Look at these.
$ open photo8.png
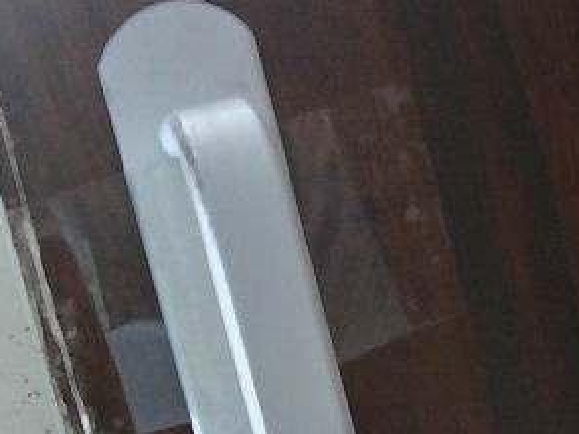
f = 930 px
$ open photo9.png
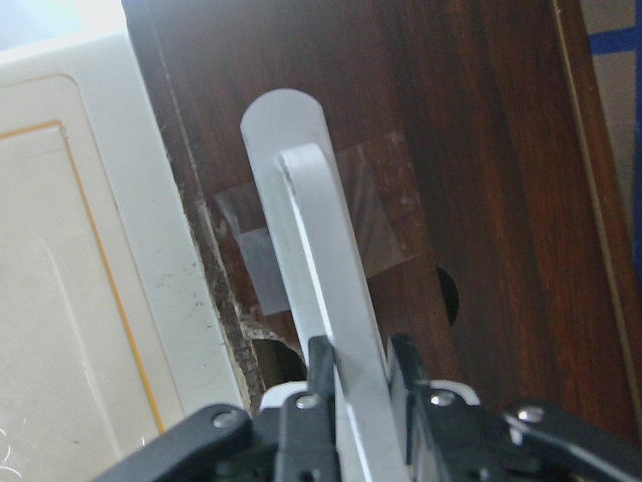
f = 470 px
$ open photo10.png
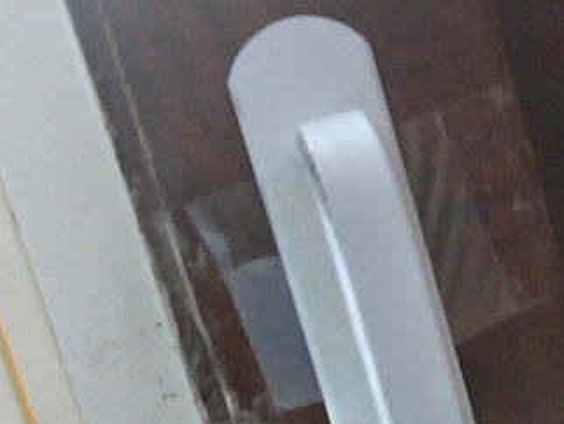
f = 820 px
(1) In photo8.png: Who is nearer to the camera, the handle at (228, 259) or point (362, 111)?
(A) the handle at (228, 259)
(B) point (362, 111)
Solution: (A) the handle at (228, 259)
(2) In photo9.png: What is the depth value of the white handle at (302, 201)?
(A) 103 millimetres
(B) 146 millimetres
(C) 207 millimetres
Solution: (B) 146 millimetres
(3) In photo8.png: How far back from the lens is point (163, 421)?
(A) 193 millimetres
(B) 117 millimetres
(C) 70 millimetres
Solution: (A) 193 millimetres
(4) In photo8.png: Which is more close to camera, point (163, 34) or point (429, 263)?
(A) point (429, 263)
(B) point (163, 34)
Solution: (B) point (163, 34)
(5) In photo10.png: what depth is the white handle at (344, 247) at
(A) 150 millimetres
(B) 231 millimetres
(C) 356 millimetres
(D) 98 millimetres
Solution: (A) 150 millimetres
